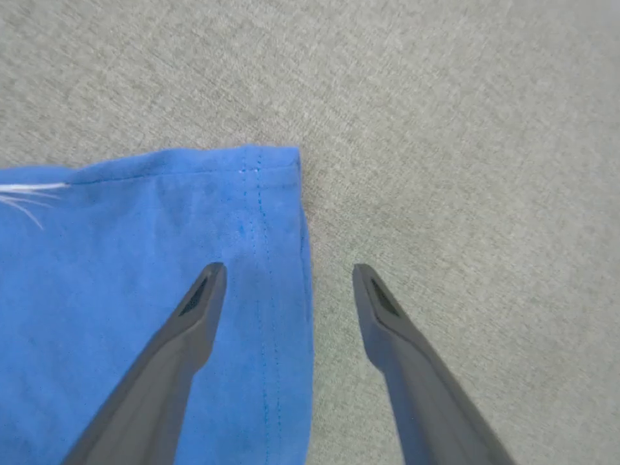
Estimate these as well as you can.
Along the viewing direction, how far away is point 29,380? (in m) ~0.100 m
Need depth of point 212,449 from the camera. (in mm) ~121 mm
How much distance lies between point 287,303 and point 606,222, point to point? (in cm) ~17.6 cm
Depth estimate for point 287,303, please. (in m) ~0.122 m
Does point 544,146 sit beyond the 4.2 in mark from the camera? yes
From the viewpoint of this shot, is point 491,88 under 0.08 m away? no
